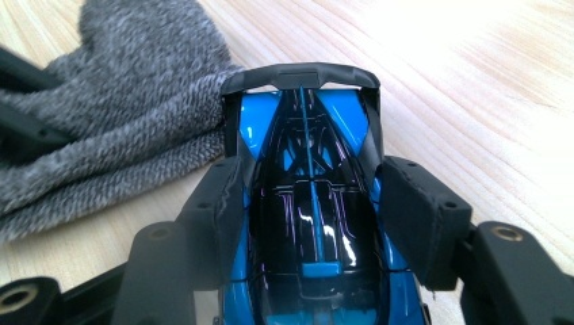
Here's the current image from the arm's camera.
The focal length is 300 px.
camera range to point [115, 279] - 6.1 cm
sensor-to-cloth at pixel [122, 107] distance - 12.6 cm
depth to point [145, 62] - 12.8 cm
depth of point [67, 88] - 12.0 cm
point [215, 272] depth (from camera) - 6.9 cm
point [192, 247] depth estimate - 6.4 cm
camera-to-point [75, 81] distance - 12.2 cm
